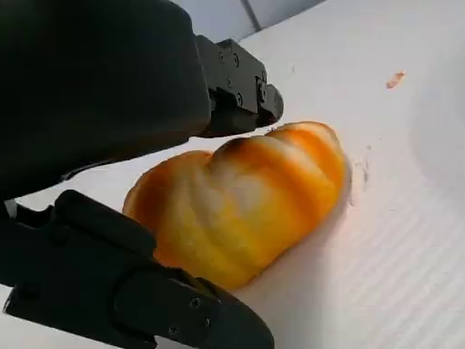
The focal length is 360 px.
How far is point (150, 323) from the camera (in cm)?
9.2
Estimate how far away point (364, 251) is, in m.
0.136
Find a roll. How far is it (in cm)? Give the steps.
Position in the image: (239, 214)
Opposite edges: (214, 151), (285, 252)
Size in the image = √((285 - 214)² + (252 - 151)²) = 123 px
True size ≈ 5.0 cm
Distance from the camera = focal length × true size / size in the image = 360 × 5.0 / 123 = 14.6 cm
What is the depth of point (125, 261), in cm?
8.8
